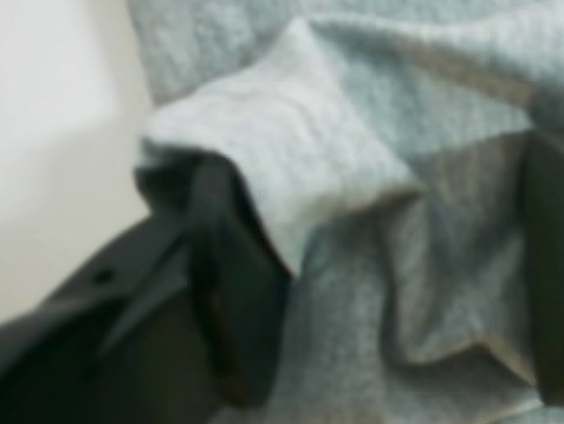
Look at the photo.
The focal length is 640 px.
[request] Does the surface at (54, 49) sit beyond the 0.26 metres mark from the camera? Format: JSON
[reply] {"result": false}
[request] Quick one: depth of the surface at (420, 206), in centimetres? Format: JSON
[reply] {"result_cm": 10.8}
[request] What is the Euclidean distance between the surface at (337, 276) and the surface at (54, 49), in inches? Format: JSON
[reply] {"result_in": 2.9}
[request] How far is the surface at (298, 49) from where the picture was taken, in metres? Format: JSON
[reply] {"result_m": 0.109}
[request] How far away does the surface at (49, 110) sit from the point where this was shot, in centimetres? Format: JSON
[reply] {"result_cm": 14.5}
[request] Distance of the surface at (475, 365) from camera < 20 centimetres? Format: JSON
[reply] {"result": true}
